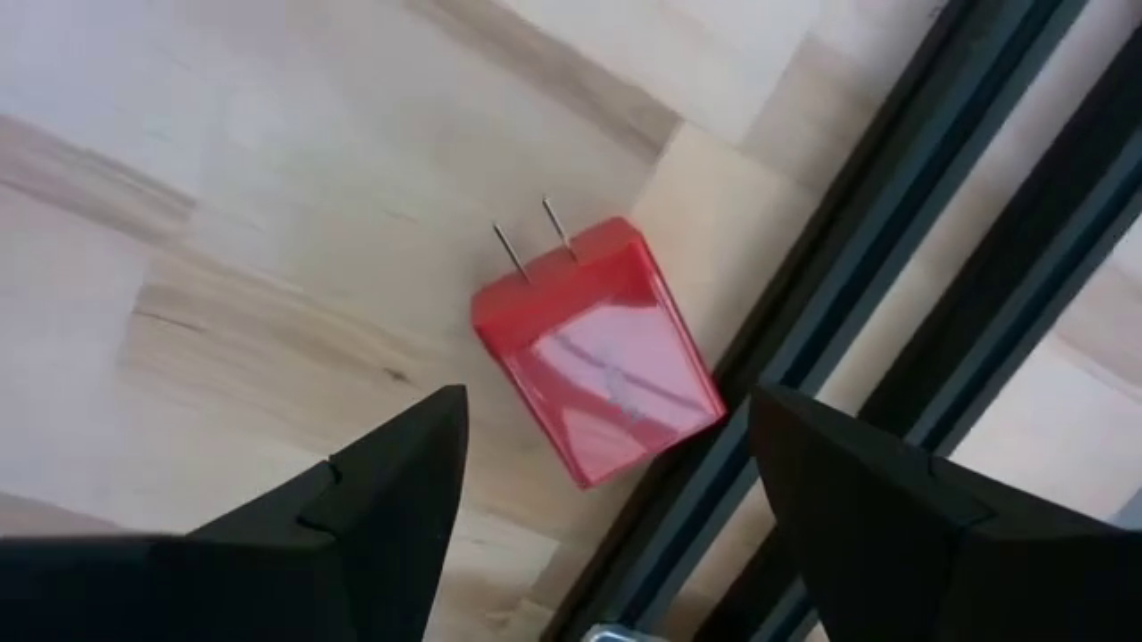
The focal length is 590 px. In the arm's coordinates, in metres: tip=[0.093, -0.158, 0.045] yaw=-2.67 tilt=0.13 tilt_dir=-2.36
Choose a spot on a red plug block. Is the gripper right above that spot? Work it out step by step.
Red plug block: pixel (577, 321)
Where the gripper would land: (593, 347)
Gap right in the picture: about -0.004 m
Gap up in the picture: about 0.008 m
Picture right, in the arm's axes = (cos(yaw), sin(yaw)) = (cos(-2.67), sin(-2.67)) = (-0.891, -0.454)
Picture up, in the arm's axes = (-sin(yaw), cos(yaw)) = (0.454, -0.891)
Move = gap right * picture right + gap up * picture up = -0.004 * (-0.891, -0.454) + 0.008 * (0.454, -0.891) = (0.007, -0.005) m
Goal = tip + move = (0.093, -0.158) + (0.007, -0.005) = (0.100, -0.163) m
Length of the move = sqrt(0.007^2 + (-0.005)^2) = 0.009 m
Lined up (within 0.02 m)? 0.009 < 0.02, so yes
